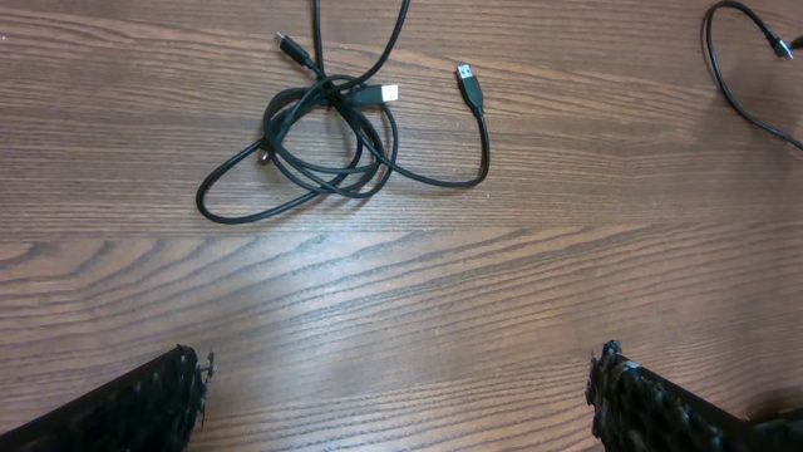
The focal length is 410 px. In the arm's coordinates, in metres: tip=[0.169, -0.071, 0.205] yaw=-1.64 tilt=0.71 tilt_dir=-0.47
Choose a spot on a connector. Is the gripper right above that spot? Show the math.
Connector: at (467, 80)
Spot straight below the gripper: (306, 325)
Gap right in the image ≈ 0.130 m
Gap up in the image ≈ 0.217 m
Image right, in the arm's axes = (cos(yaw), sin(yaw)) = (cos(-1.64), sin(-1.64)) = (-0.069, -0.998)
Image up, in the arm's axes = (-sin(yaw), cos(yaw)) = (0.998, -0.069)
Move = gap right × image right + gap up × image up = 0.130 × (-0.069, -0.998) + 0.217 × (0.998, -0.069) = (0.208, -0.145) m
New position = tip + move = (0.169, -0.071) + (0.208, -0.145) = (0.377, -0.216) m
Distance to move = √(0.208² + (-0.145)²) = 0.254 m
Lined up (within 0.02 m)? 0.254 ≥ 0.02, so no
